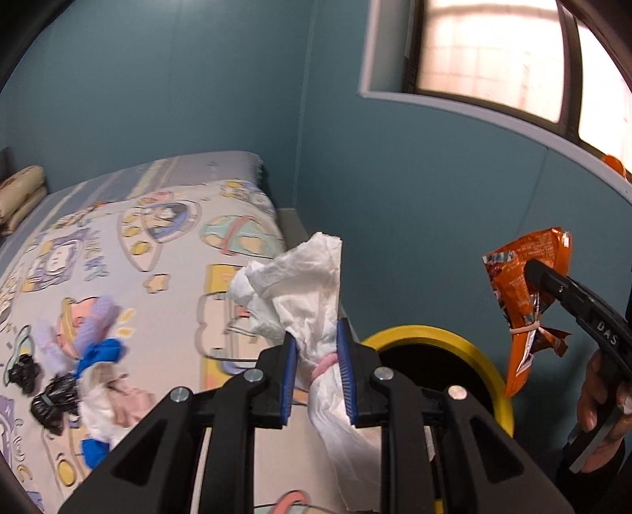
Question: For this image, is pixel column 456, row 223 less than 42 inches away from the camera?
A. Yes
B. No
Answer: A. Yes

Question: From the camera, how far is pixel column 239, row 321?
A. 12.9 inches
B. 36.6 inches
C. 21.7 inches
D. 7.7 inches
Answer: A. 12.9 inches

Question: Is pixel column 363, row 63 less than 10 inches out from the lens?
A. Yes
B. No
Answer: B. No

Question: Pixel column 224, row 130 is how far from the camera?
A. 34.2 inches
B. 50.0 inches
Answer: B. 50.0 inches

